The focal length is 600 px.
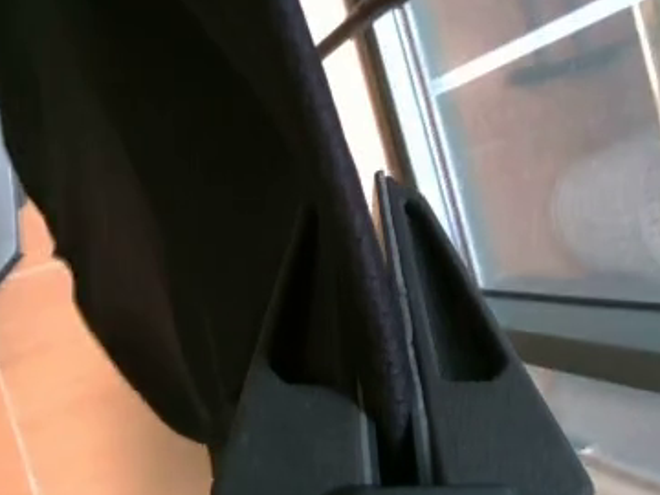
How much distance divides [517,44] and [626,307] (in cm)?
54.4

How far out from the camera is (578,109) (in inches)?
41.55

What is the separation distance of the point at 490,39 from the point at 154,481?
1166mm

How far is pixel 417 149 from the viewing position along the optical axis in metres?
1.43

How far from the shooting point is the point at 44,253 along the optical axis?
1147 mm

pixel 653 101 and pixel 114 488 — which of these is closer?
pixel 653 101

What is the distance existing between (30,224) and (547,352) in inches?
39.22

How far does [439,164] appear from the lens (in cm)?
146.1

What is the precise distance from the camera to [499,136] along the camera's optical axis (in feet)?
4.24

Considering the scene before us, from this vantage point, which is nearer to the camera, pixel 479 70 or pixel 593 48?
pixel 593 48

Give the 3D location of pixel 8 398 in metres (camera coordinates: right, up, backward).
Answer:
(-0.621, -0.292, -1.137)

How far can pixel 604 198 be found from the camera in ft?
3.47

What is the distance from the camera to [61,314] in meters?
1.17

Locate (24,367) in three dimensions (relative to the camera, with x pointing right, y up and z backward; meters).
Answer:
(-0.595, -0.234, -1.148)

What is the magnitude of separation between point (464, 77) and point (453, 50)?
0.07 m

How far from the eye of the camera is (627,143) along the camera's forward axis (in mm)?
978

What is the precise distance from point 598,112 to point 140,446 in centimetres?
109.4

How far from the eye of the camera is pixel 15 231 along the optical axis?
0.90 m

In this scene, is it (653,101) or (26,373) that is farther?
(26,373)

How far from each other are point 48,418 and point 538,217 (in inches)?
42.01

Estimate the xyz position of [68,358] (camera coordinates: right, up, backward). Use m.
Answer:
(-0.521, -0.221, -1.179)
